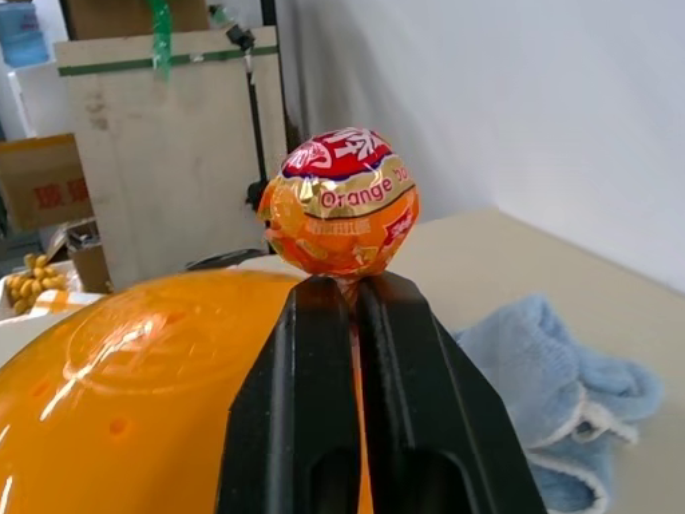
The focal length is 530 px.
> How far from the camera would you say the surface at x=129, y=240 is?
992 millimetres
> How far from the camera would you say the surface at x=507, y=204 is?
773 millimetres
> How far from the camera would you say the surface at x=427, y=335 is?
74 millimetres
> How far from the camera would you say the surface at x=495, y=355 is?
387 millimetres
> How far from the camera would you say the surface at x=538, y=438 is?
334 millimetres
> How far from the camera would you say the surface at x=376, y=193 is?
87 millimetres
